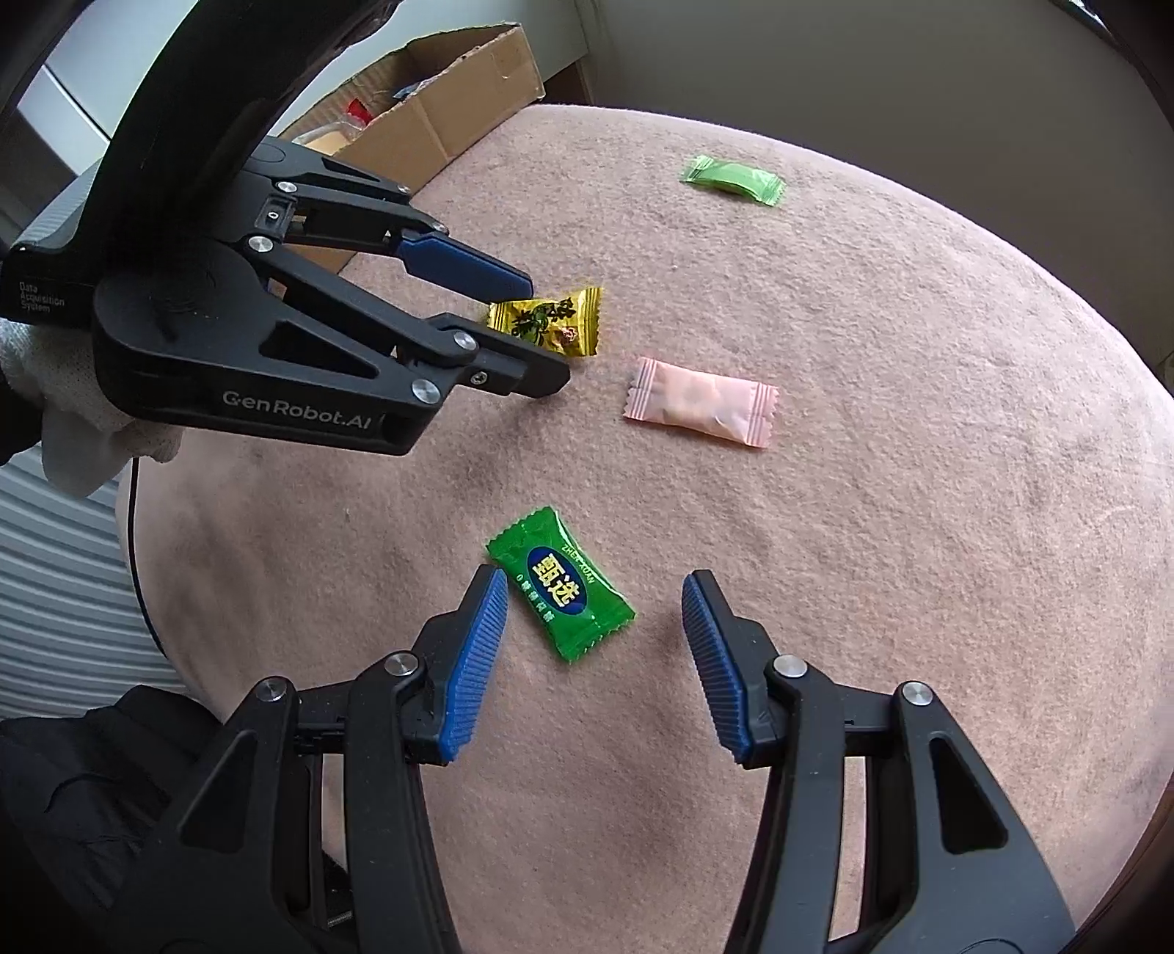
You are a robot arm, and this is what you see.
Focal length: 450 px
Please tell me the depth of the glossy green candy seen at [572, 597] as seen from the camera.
13.1 cm.

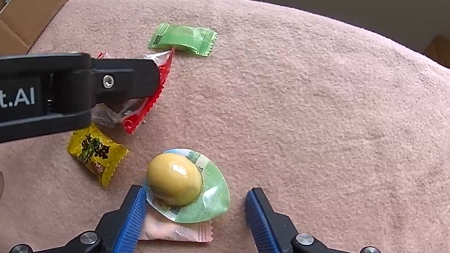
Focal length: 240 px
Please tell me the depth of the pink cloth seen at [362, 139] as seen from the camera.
12.0 cm.

